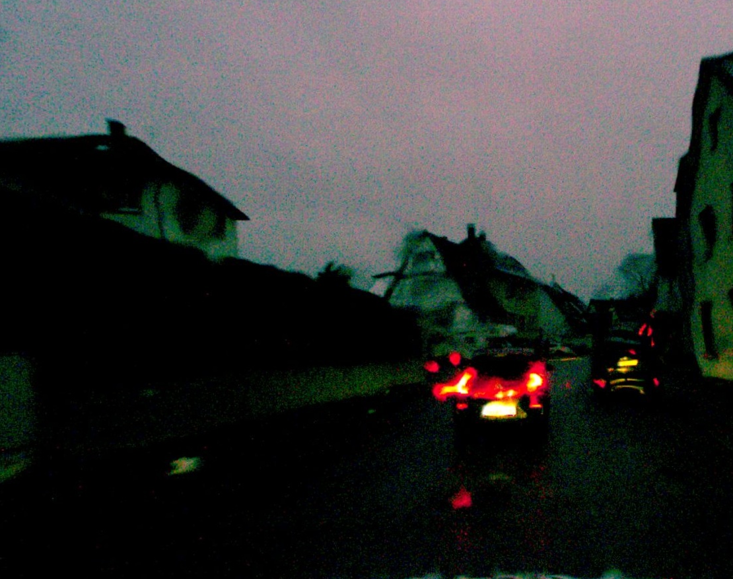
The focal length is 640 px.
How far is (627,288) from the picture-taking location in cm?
3900

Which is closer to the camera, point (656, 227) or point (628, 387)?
point (628, 387)

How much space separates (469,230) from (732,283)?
47953 millimetres

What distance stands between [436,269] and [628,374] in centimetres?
3680

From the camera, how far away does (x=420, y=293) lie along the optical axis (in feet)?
174

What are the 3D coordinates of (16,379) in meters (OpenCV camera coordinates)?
(-3.82, 1.03, 8.20)

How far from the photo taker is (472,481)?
923 centimetres

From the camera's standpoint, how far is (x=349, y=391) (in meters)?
18.2

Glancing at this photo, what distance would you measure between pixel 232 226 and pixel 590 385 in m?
29.1

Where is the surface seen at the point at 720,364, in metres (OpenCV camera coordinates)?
(9.65, 2.00, 15.88)

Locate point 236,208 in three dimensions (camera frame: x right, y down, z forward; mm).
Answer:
(-7187, -4627, 40780)

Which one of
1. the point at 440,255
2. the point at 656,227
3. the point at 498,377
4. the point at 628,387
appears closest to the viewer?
the point at 498,377

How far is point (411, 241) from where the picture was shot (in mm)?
53022

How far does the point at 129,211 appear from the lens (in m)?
32.3

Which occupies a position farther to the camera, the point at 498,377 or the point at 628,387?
the point at 628,387

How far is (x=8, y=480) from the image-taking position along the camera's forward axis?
8.00 metres

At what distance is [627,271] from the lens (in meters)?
39.1

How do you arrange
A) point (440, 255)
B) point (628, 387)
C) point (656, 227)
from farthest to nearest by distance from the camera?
1. point (440, 255)
2. point (656, 227)
3. point (628, 387)

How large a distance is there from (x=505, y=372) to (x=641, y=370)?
784 centimetres

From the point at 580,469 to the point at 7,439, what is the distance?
6492mm

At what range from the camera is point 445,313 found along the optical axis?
5161 centimetres

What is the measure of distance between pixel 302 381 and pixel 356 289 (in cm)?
495
